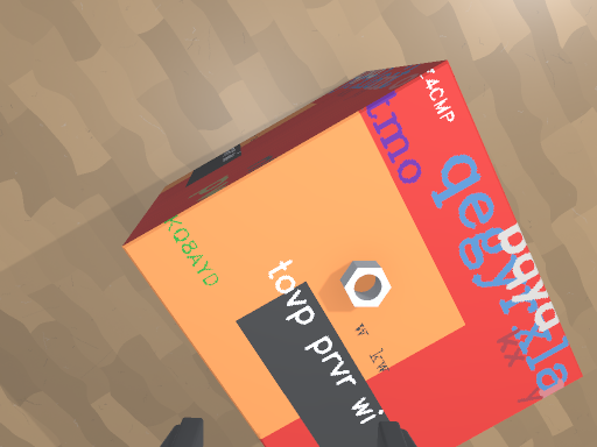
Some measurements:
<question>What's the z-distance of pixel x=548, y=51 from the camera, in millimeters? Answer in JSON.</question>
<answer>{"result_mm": 245}</answer>
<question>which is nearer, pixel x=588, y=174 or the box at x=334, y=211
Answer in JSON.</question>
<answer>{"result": "box at x=334, y=211"}</answer>
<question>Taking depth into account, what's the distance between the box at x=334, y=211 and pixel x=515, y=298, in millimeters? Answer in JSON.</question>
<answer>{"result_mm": 70}</answer>
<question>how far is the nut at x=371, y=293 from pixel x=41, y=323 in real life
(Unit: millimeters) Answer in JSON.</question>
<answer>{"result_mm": 179}</answer>
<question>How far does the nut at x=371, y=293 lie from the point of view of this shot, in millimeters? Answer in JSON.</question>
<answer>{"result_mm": 156}</answer>
